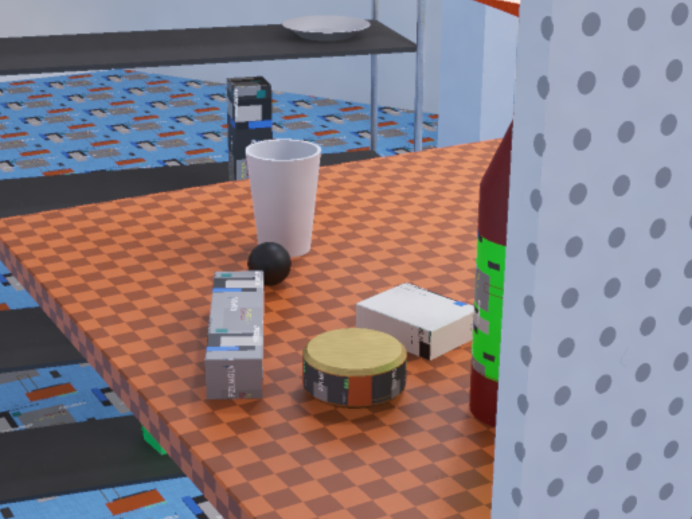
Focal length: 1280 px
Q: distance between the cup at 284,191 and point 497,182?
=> 40 cm
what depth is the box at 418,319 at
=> 111 cm
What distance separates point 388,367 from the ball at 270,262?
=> 25 cm
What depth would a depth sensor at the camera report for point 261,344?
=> 104 cm
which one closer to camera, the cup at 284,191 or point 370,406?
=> point 370,406
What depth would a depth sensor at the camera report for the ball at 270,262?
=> 122 cm
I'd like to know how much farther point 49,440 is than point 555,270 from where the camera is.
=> 209 cm
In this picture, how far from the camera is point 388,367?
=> 101 cm
